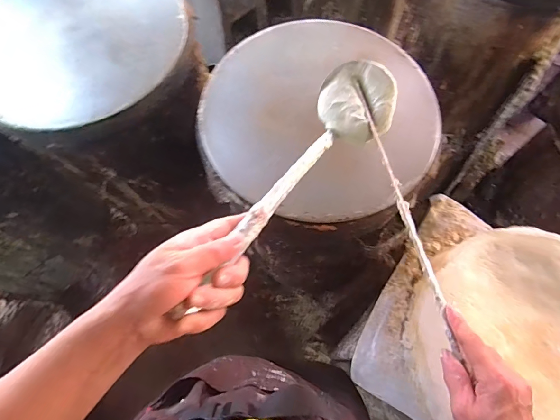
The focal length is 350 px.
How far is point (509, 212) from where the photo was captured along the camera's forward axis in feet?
4.09

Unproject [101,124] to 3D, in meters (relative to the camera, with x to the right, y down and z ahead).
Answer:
(-0.288, -0.139, 0.612)

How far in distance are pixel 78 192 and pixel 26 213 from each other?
0.421ft

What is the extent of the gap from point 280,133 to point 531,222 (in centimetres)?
108.5

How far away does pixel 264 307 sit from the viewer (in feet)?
4.28

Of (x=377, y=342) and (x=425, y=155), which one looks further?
(x=377, y=342)

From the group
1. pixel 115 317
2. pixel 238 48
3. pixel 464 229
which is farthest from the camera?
pixel 464 229

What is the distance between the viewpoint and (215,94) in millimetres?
579

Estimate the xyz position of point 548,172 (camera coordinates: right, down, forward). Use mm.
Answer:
(861, -119, 1051)

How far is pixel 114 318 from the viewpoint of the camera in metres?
0.27

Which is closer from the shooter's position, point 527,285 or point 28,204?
point 527,285

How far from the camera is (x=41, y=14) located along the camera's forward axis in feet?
2.20

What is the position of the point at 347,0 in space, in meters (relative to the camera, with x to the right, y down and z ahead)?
(0.202, -0.617, 1.029)

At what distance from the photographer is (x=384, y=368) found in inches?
24.19

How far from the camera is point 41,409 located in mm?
274

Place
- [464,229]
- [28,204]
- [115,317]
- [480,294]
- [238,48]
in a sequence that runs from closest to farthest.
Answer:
[115,317]
[480,294]
[238,48]
[464,229]
[28,204]

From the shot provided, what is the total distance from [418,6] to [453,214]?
1.833 feet

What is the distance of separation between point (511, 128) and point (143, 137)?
1625mm

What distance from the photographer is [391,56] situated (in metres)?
0.59

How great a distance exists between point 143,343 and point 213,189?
30.8cm

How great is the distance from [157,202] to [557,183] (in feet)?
3.85

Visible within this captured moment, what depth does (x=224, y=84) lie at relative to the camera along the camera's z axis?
23.03 inches

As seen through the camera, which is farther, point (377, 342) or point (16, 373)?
point (377, 342)
